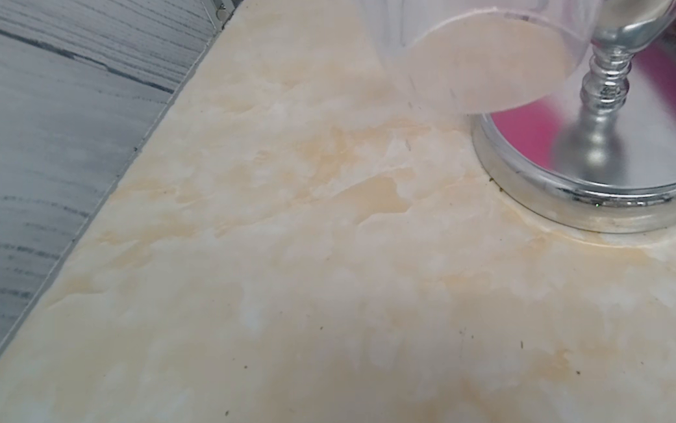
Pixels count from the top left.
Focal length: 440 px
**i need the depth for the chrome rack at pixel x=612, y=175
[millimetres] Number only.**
171

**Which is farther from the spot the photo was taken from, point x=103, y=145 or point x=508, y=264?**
point x=103, y=145

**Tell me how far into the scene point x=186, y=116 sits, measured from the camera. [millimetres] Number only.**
296

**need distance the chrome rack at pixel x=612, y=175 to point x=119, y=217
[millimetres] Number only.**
245

